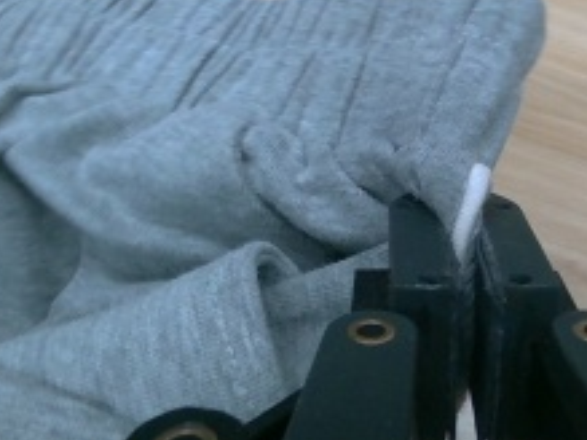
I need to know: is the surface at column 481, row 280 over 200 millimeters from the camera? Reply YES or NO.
NO
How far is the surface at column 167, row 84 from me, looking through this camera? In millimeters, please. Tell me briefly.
The distance from the camera to the surface at column 167, row 84 is 199 millimeters.
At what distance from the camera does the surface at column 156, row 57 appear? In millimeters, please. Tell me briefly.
The distance between the lens and the surface at column 156, row 57 is 206 millimeters.
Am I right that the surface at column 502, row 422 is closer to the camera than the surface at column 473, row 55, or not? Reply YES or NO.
YES
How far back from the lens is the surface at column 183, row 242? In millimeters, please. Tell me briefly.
The estimated depth of the surface at column 183, row 242 from the camera is 167 millimeters.
